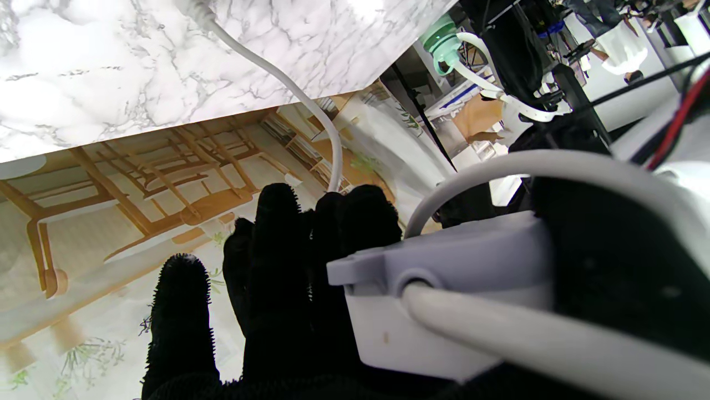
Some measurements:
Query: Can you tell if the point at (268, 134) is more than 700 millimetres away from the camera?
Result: Yes.
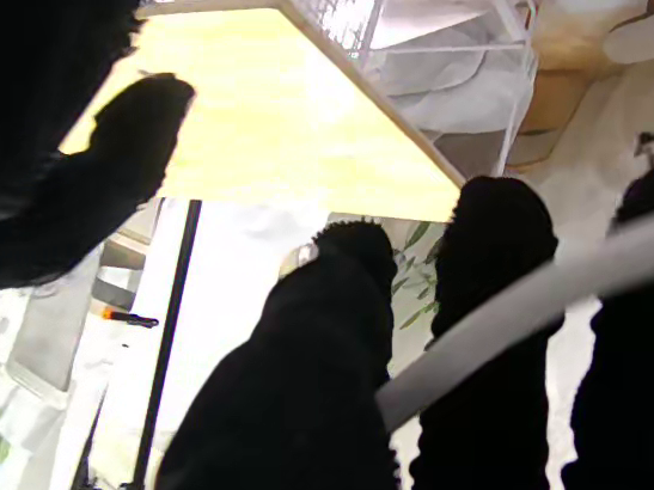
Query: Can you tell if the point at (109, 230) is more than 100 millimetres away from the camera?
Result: Yes.
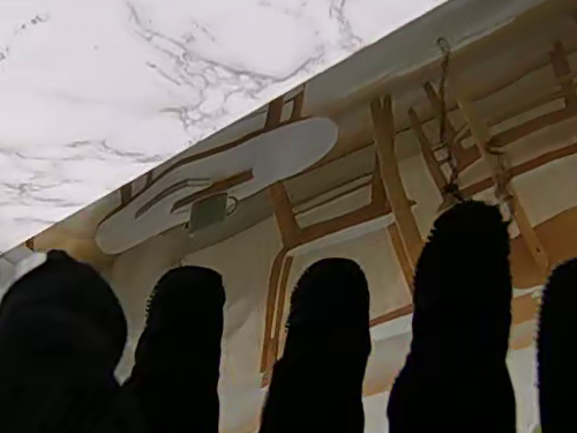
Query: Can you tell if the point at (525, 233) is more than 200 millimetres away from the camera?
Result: Yes.
